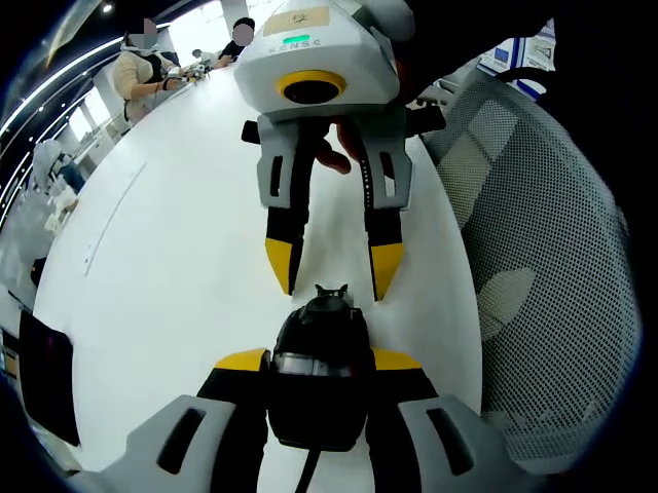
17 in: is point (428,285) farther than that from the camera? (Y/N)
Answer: N.
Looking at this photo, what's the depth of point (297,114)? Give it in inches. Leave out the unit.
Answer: 4.5
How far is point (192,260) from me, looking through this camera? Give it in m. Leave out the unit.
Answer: 0.216
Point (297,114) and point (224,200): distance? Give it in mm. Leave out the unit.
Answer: 185
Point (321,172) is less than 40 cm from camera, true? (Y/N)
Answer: Y.
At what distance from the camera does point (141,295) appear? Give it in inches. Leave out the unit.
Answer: 7.7
